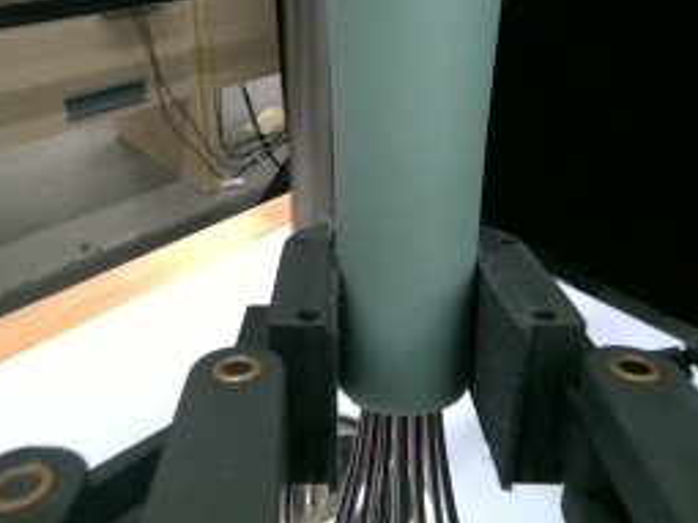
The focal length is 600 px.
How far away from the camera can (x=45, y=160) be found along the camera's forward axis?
2.021 meters

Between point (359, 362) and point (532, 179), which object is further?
point (532, 179)

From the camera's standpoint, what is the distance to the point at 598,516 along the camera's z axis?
71mm

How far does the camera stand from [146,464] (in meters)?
0.070

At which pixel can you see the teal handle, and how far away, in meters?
[409,160], 0.082 meters

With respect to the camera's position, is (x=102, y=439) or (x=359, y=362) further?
(x=102, y=439)

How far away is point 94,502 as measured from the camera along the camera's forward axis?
0.062 metres

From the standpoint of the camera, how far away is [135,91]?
1.542 meters

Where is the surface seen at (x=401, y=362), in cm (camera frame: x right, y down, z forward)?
(0.8, 1.6, 9.3)

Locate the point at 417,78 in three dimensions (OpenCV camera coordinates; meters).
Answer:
(0.009, -0.024, 0.078)

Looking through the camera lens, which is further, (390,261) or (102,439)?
(102,439)

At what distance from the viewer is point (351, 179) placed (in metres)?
0.088

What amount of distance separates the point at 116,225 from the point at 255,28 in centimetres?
70.3

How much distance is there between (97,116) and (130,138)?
0.621 metres

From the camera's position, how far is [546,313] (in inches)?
3.14

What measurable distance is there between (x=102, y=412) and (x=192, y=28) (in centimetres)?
138.8

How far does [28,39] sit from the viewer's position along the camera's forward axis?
4.322ft

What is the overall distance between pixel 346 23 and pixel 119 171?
6.774 feet
